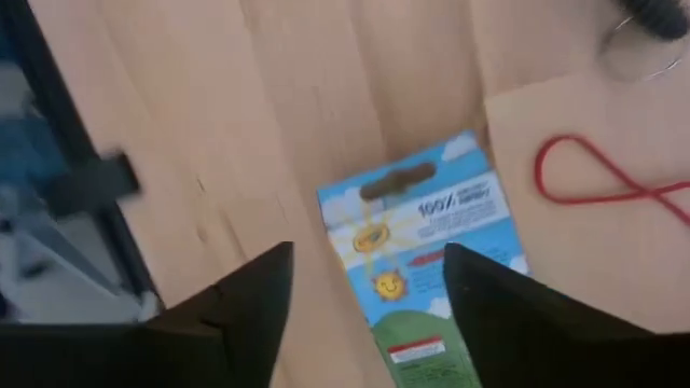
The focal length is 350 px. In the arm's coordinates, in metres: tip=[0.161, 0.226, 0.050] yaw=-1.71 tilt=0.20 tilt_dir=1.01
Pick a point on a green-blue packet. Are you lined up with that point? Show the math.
Green-blue packet: pixel (432, 216)
Going straight down, the gripper lands at: (383, 217)
Error right in the image ≈ 0.020 m
Error up in the image ≈ 0.002 m
Image right, in the arm's axes = (cos(yaw), sin(yaw)) = (cos(-1.71), sin(-1.71)) = (-0.139, -0.990)
Image up, in the arm's axes = (-sin(yaw), cos(yaw)) = (0.990, -0.139)
Move = error right * image right + error up * image up = 0.020 * (-0.139, -0.990) + 0.002 * (0.990, -0.139) = (-0.001, -0.020) m
New position = tip + move = (0.161, 0.226) + (-0.001, -0.020) = (0.160, 0.206) m
Distance to move = sqrt((-0.001)^2 + (-0.020)^2) = 0.02002 m
Lined up (within 0.02 m)? 0.02002 >= 0.02, so no
